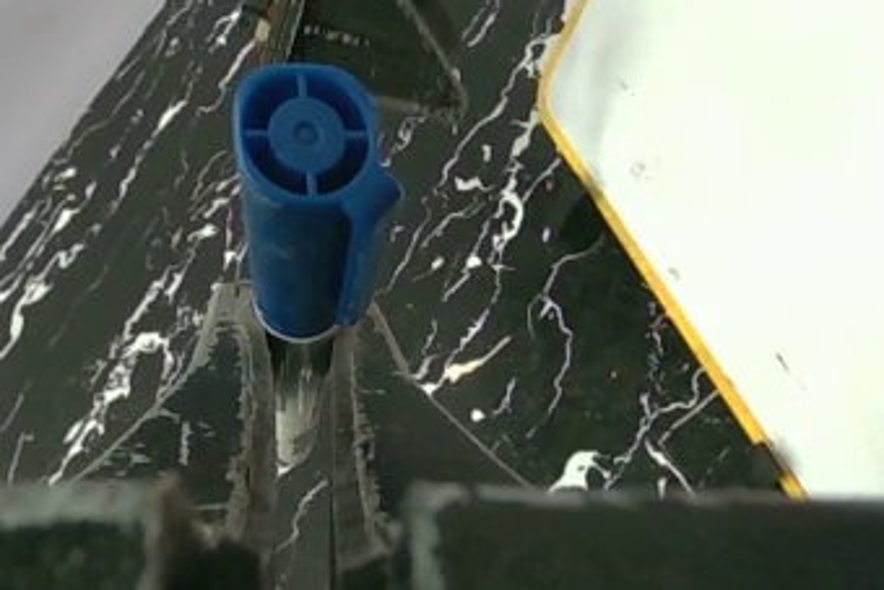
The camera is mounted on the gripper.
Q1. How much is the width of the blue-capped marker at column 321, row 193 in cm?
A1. Something like 1.6 centimeters.

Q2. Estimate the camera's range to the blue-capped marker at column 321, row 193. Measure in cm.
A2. Approximately 9.9 centimeters.

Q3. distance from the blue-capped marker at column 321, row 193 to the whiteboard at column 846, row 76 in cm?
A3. That's roughly 29.8 centimeters.

